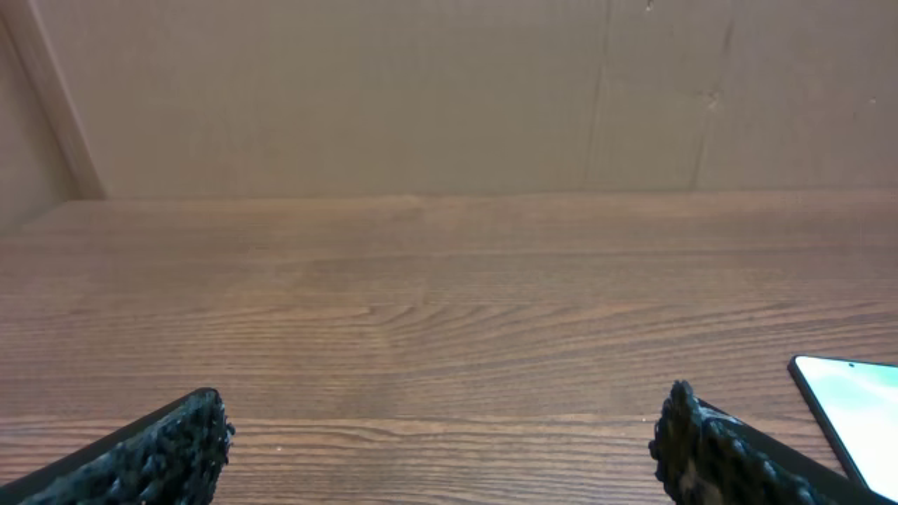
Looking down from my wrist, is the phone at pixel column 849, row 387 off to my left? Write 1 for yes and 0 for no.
0

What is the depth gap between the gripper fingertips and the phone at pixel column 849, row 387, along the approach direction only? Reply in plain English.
Moving straight along its axis, the tool tip reaches the level of the phone at pixel column 849, row 387 after 160 mm.

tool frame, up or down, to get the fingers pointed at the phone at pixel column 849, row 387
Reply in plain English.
To aim directly at the phone at pixel column 849, row 387, the end effector must shift, in its own frame, down.

